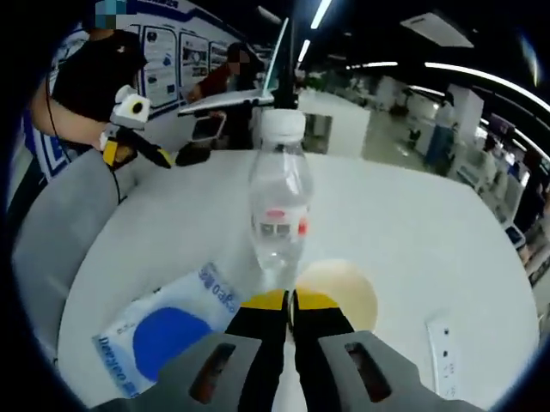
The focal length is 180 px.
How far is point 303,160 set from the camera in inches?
5.38

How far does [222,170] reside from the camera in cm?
40.2

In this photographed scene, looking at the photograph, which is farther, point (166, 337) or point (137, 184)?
point (137, 184)

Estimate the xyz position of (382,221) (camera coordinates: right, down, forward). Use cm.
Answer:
(17.6, 2.1, 30.0)

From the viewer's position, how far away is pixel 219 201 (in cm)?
31.7

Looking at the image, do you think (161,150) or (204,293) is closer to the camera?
(204,293)

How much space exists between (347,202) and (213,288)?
272 millimetres

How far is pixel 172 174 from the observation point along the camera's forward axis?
0.38 m

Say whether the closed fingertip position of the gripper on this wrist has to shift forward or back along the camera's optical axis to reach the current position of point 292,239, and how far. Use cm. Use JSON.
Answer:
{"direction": "forward", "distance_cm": 3.8}

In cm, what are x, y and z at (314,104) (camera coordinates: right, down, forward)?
(27.3, -104.6, 156.3)

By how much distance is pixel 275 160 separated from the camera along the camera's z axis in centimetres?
12.9

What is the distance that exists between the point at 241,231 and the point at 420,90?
5833mm

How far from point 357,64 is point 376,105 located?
1.23 metres

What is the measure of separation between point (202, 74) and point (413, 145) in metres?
4.50

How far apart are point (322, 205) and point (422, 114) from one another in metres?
5.07

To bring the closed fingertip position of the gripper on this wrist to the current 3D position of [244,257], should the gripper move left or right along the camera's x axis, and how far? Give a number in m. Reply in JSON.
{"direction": "left", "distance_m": 0.067}

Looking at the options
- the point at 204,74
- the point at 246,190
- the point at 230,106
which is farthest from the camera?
the point at 204,74

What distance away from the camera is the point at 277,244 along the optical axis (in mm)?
167

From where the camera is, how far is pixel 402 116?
12.248 feet

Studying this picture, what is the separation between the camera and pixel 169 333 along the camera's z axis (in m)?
0.13

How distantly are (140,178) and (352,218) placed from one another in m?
0.53

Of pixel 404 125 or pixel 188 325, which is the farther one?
pixel 404 125

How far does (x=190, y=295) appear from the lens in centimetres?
17.2

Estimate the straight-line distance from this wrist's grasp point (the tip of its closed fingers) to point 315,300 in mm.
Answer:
39

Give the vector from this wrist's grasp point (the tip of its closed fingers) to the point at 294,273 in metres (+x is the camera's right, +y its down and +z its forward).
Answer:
(-0.001, 0.024, 0.091)

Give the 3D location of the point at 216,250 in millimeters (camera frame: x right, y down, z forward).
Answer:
(-96, 55, 236)

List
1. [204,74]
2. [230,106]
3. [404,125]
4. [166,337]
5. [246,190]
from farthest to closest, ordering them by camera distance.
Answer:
[404,125]
[204,74]
[230,106]
[246,190]
[166,337]
